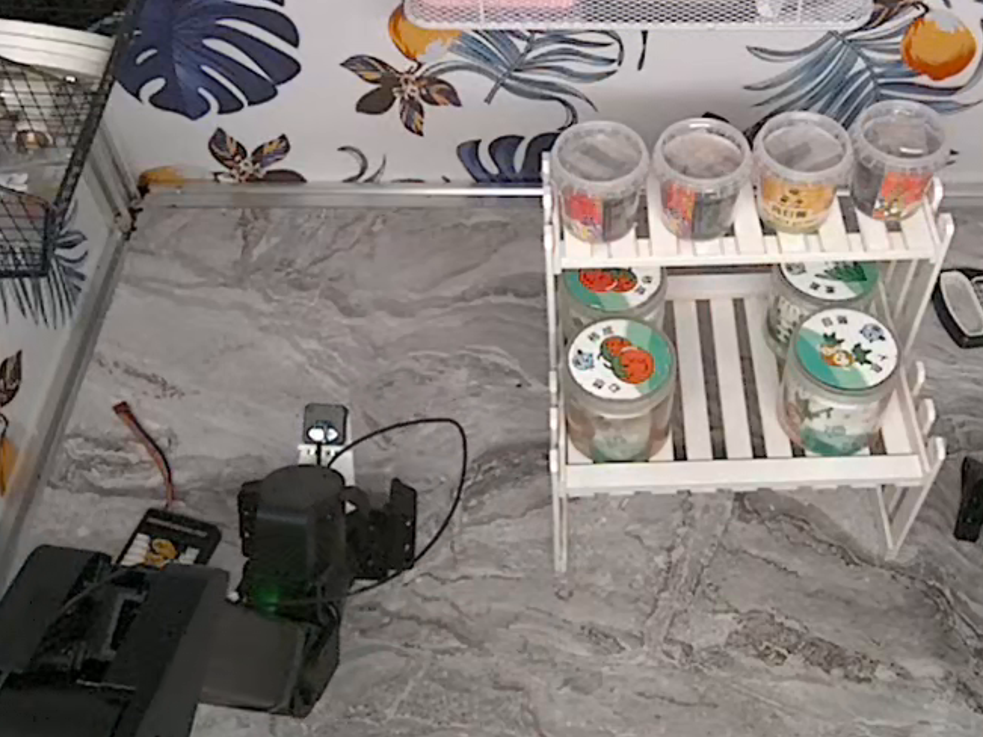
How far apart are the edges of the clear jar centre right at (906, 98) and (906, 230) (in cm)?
9.5
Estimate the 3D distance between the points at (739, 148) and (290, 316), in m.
0.546
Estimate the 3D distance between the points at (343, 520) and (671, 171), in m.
0.334
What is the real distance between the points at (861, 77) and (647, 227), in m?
0.446
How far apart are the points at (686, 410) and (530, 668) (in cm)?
24.3
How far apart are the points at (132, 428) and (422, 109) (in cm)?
43.7
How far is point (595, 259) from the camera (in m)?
0.820
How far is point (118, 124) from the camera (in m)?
1.206
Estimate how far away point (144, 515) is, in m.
0.977
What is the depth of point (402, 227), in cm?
122.1
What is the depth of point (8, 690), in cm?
49.1
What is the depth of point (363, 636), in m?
0.926
